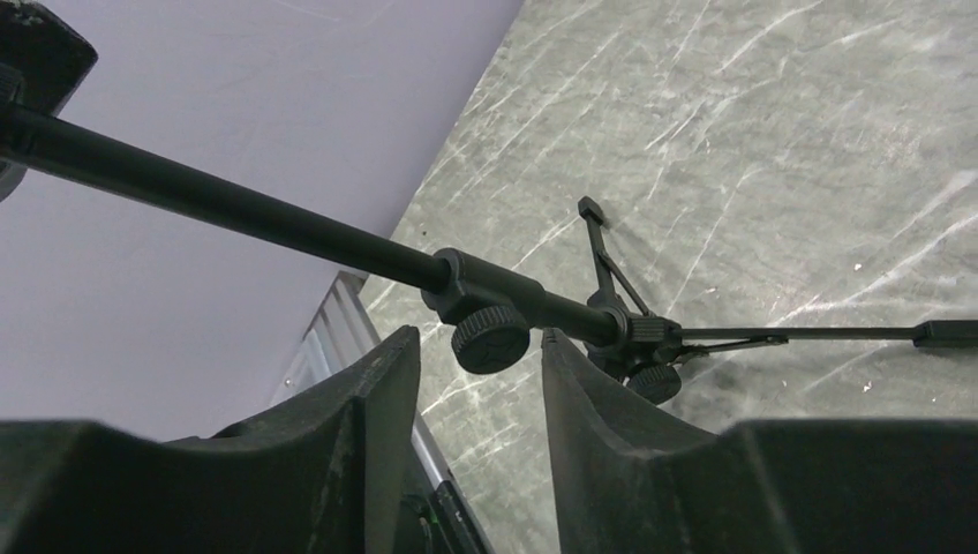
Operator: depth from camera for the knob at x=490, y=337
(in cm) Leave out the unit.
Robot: 13.9
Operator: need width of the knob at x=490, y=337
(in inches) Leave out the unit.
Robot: 0.9
